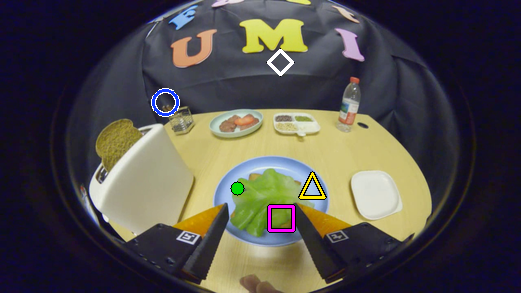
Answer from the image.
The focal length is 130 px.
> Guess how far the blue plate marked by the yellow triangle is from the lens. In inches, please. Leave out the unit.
8.7
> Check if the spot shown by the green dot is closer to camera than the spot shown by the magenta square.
Nope.
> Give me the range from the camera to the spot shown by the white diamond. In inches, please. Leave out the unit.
20.8
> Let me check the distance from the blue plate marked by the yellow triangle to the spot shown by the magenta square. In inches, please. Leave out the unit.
3.9
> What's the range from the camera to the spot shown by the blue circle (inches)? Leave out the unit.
25.2
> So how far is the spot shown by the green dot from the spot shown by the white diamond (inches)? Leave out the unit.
27.1
